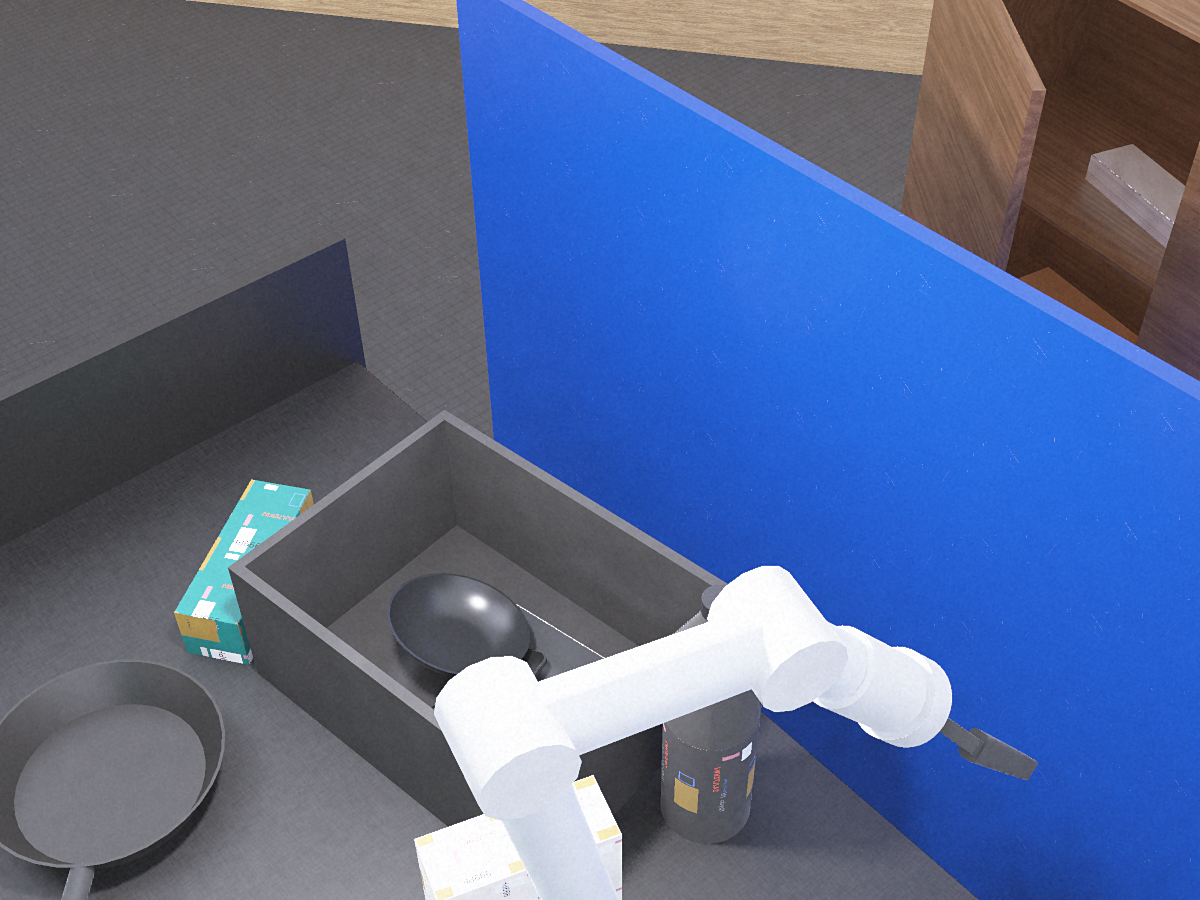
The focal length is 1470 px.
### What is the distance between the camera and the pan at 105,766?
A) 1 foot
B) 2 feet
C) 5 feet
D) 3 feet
C

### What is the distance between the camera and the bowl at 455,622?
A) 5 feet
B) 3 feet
A

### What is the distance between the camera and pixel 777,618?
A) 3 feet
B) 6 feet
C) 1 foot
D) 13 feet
A

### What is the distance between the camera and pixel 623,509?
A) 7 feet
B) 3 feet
A

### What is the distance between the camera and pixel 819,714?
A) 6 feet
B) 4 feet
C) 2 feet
A

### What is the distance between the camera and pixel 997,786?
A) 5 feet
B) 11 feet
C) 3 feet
A

